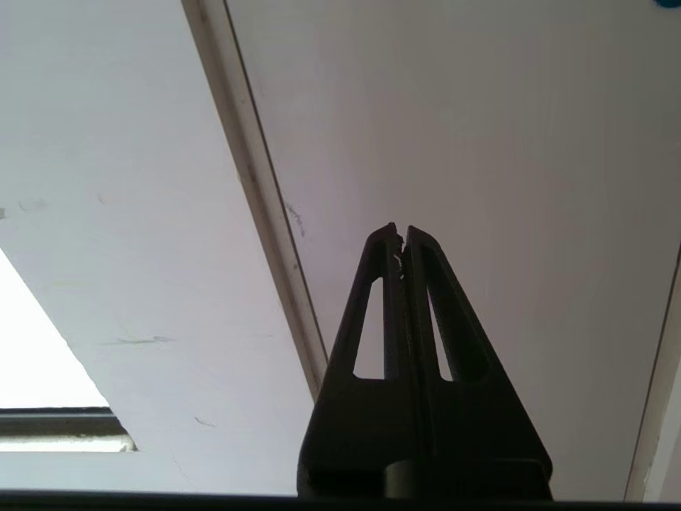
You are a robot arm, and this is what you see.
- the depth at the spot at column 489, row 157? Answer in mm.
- Roughly 530 mm from the viewpoint.
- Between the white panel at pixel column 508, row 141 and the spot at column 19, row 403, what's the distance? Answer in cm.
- It comes to 117.7 cm.
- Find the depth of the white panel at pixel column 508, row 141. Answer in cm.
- I'd estimate 51.7 cm.
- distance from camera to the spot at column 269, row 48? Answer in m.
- It's about 0.530 m away.
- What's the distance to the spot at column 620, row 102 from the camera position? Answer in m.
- Around 0.471 m.
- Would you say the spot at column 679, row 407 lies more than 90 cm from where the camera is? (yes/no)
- no
